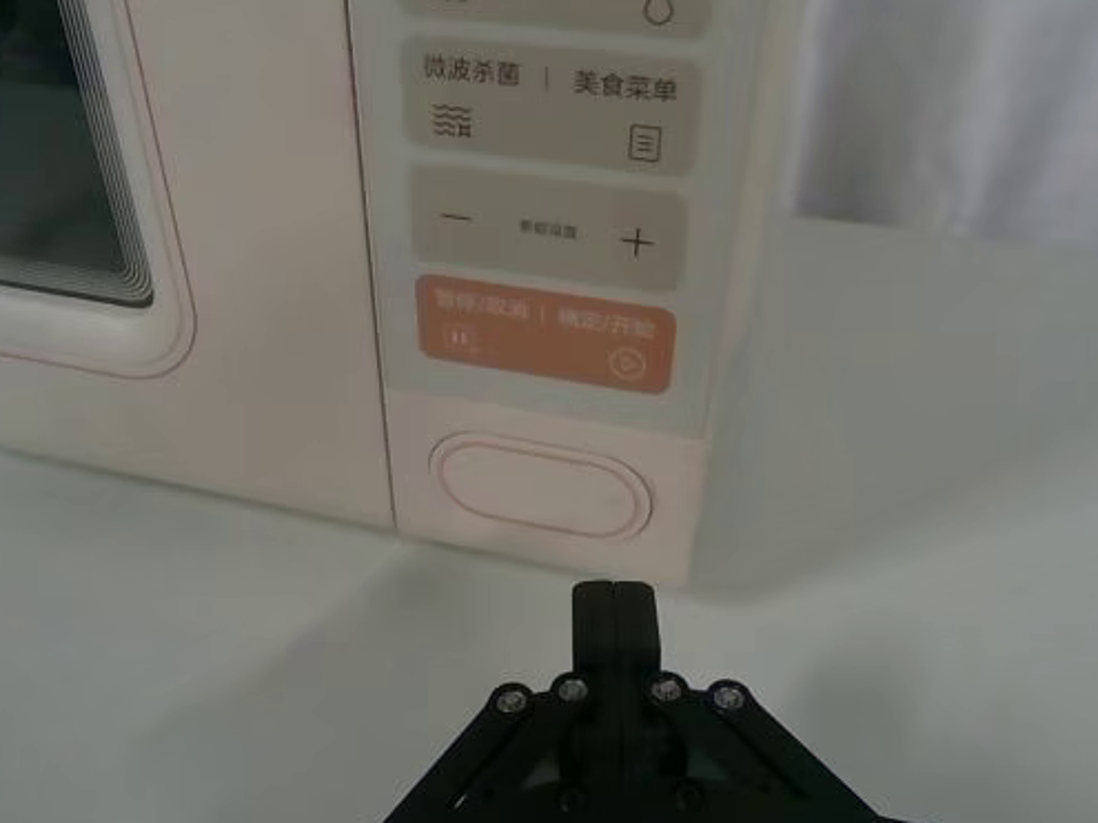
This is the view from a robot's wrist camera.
[INFO] the button at (522, 484) real-world length (inches): 2.3
[INFO] the button at (522, 484) camera range (inches): 8.7
